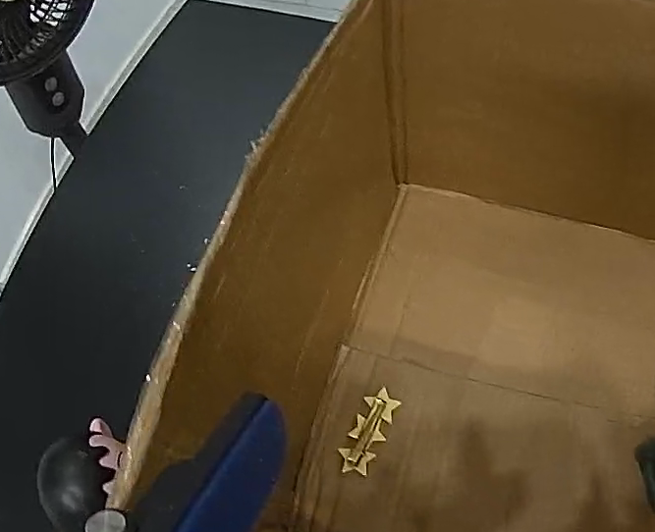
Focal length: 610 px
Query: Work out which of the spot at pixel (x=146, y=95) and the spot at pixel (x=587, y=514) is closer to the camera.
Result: the spot at pixel (x=587, y=514)
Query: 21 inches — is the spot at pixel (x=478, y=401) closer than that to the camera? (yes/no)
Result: yes
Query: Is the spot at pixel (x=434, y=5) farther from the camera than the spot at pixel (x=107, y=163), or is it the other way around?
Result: the spot at pixel (x=107, y=163)
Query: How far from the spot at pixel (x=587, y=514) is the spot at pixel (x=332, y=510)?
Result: about 6.2 inches
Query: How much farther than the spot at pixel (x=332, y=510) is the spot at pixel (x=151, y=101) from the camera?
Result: about 7.5 inches
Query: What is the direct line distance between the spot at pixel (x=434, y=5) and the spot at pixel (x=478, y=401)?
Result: about 9.4 inches
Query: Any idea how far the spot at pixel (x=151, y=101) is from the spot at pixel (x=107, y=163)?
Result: about 2.9 inches
